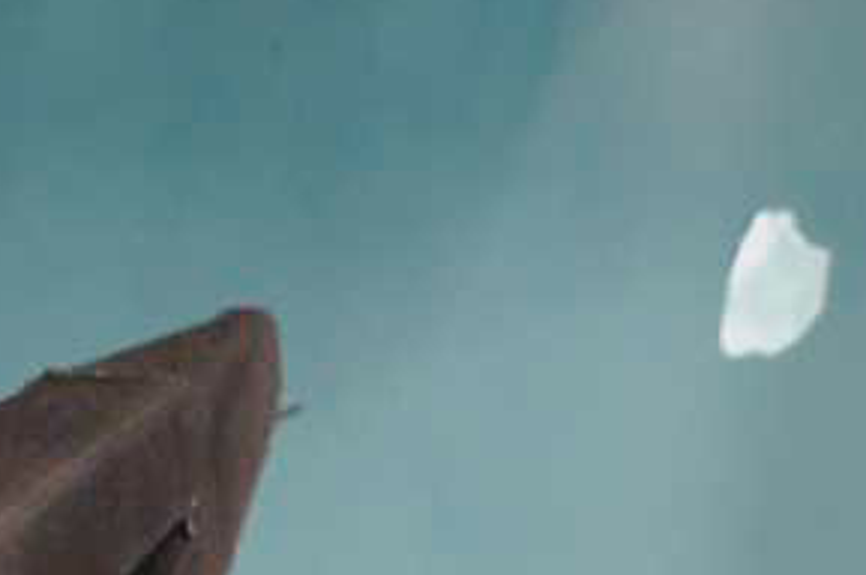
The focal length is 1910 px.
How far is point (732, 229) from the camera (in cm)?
23.9
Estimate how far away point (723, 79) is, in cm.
24.0
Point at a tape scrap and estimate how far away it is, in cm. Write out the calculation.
Position in the image: (774, 283)
Edge pixels: (766, 356), (788, 211)
Apparent size = √((788 - 766)² + (356 - 211)²) = 147 px
Physical size ≈ 1.8 cm
Depth = focal length · physical size / apparent size = 1910 · 1.8 / 147 = 23.4 cm
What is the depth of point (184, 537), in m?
0.140
